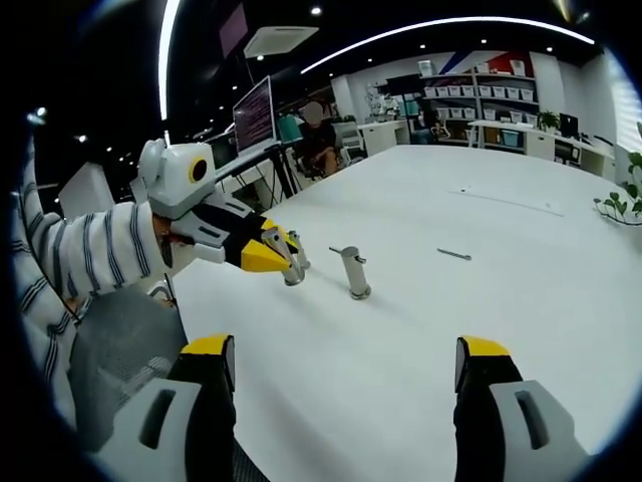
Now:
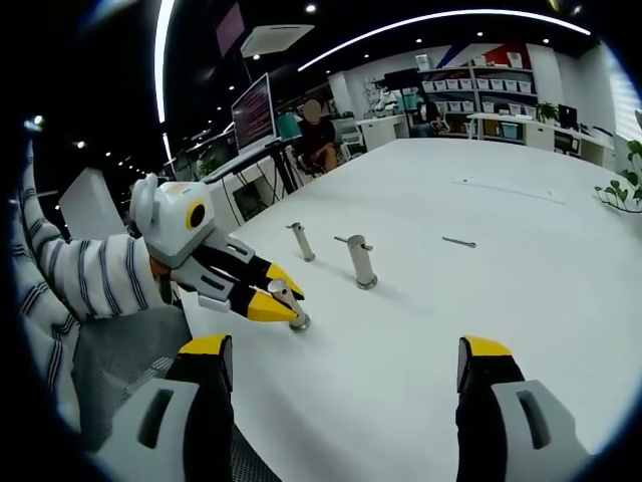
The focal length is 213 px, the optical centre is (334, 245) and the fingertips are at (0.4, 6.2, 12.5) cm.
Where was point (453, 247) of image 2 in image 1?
[448, 259]
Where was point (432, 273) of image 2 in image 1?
[426, 285]
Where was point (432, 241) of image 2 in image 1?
[428, 252]
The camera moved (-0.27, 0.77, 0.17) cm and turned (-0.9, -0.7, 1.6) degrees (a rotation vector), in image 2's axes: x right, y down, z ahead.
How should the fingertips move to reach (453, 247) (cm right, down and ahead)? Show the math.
Same point in image 1: (448, 259)
Lens distortion: too large to triangulate
Estimated depth ~ 26.1 cm
Right of the camera ~ 16.4 cm
Down from the camera ~ 0.2 cm
Offset = (right, down, depth) - fingertips = (16.4, 0.2, 26.1) - (0.4, 6.2, 12.5) = (16.0, -6.0, 13.6) cm
Is that point where the fingertips would close? no
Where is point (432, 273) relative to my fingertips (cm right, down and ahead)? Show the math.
Same point in image 1: (426, 285)
Lens distortion: small
Corrected for the turn = (426, 285) rotated by (0.9, 0.7, -1.6) degrees = (430, 279)
Disparity in y = 279 - 273 = 6 px, too small to triangulate
Estimated depth ~ 23.6 cm
Right of the camera ~ 11.9 cm
Down from the camera ~ 3.3 cm
Offset = (right, down, depth) - fingertips = (11.9, 3.3, 23.6) - (0.4, 6.2, 12.5) = (11.5, -2.9, 11.1) cm
Is that point where the fingertips would close? no
